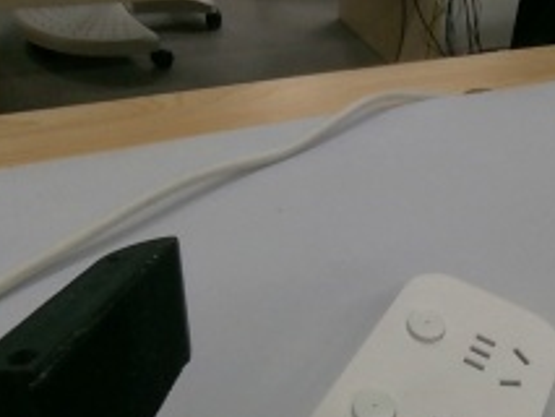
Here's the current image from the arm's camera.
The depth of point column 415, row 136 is 36.4 cm.
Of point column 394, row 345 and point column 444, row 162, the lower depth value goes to point column 394, row 345.
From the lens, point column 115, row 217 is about 28.8 cm away.
